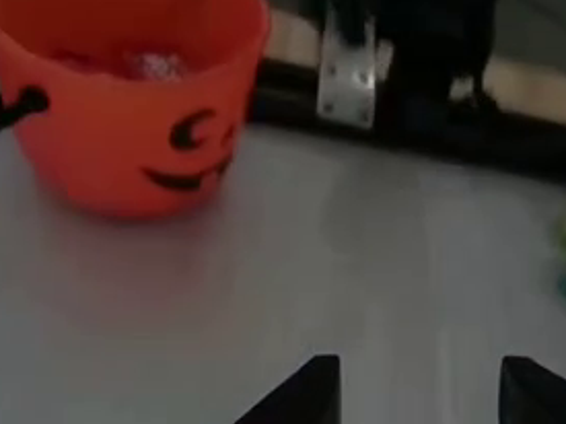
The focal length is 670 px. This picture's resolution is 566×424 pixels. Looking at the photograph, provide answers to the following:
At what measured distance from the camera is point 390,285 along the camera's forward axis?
18.93 inches

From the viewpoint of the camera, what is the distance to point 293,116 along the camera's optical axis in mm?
585

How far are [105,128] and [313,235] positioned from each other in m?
0.172

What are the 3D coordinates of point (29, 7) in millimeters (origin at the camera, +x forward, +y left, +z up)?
(479, 165, 134)

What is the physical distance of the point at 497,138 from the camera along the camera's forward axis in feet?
1.947

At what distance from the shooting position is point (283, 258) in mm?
486

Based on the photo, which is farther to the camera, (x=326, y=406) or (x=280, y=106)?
(x=280, y=106)

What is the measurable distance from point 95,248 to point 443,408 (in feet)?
0.841

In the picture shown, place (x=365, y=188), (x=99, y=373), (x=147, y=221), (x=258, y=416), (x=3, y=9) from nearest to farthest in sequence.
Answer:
(x=258, y=416), (x=99, y=373), (x=3, y=9), (x=147, y=221), (x=365, y=188)

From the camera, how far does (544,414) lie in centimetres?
8.0

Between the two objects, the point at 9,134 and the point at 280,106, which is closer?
the point at 9,134

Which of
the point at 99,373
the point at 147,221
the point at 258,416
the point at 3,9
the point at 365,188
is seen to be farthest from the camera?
the point at 365,188

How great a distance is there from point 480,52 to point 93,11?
11.47 inches

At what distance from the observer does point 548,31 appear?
2635mm

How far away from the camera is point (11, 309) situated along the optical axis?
1.402ft

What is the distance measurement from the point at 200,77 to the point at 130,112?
0.044 metres

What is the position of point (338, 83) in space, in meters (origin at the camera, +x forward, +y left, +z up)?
(0.605, -0.051, 0.113)

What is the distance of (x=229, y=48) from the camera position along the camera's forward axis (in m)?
0.494

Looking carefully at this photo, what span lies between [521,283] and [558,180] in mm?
139

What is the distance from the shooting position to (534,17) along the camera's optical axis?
2.697m

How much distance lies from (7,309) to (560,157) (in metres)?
0.456

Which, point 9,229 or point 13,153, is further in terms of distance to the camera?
point 13,153

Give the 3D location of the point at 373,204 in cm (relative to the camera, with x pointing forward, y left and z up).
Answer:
(53.8, -7.4, 0.5)
